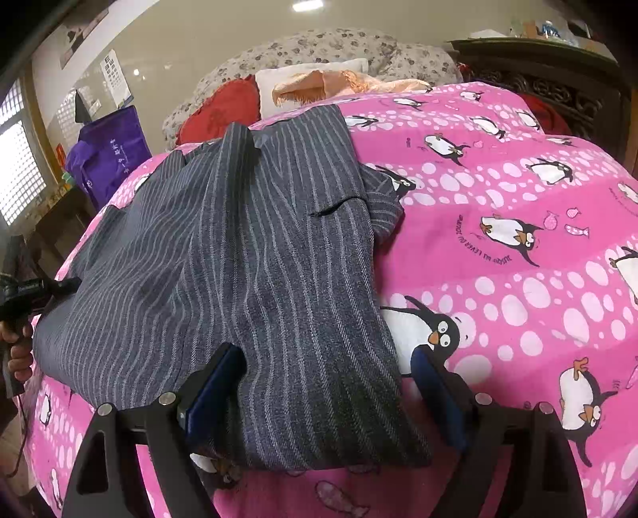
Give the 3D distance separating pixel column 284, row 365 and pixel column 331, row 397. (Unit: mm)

24 mm

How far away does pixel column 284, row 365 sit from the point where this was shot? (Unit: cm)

9.7 cm

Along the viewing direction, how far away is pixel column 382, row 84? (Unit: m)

0.492 m

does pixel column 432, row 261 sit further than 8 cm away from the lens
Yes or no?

yes

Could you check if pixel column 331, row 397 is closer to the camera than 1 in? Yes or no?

no

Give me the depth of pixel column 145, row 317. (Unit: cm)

11.6 cm

